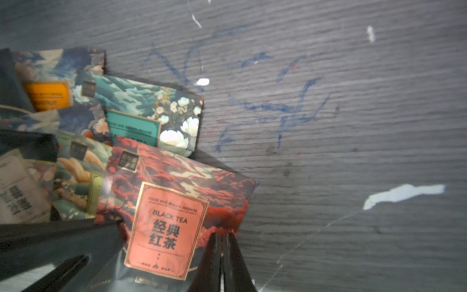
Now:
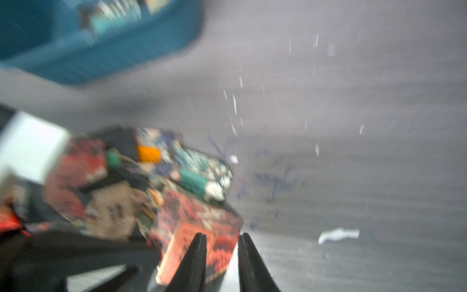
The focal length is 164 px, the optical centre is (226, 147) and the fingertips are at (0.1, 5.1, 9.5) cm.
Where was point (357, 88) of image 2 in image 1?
out of view
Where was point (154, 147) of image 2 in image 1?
[57, 83]
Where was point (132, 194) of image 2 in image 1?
[33, 170]
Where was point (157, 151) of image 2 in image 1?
[64, 89]
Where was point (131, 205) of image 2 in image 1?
[39, 187]
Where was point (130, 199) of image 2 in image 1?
[33, 179]
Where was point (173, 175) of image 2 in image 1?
[96, 128]
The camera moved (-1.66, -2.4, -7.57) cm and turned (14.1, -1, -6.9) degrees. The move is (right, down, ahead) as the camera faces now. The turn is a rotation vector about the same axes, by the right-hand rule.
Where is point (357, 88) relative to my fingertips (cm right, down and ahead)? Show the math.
Match in image 1: out of view, so can't triangulate
Depth: about 15.7 cm
Right of the camera: about 12.6 cm
Down from the camera: about -5.3 cm
From the fingertips = (right, down, depth) - fingertips = (12.6, -5.3, 15.7) - (0.1, 5.1, 9.5) = (12.5, -10.4, 6.2) cm
Between the fingers? no
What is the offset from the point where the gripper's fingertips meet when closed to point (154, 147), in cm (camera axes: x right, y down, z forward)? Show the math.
Match in image 1: (57, 83)
Lens distortion: small
Corrected for the turn = (57, 83) rotated by (-14.1, 1, 6.9) degrees = (81, 109)
Disparity in x = 81 - 154 = -73 px
Pixels from centre = 81 - 226 = -145 px
Depth = (focal length * move right - pixels from centre * move ahead) / disparity = (164 * (-1.66) - (-145) * (-7.57)) / (-73) = (-272.24 - 1097.65) / (-73) = -1369.89 / (-73) = 18.8 cm
Right of the camera: about -8.4 cm
Down from the camera: about 0.1 cm
From the fingertips = (right, down, depth) - fingertips = (-8.4, 0.1, 18.8) - (0.1, 5.1, 9.5) = (-8.5, -5.0, 9.3) cm
Between the fingers? no
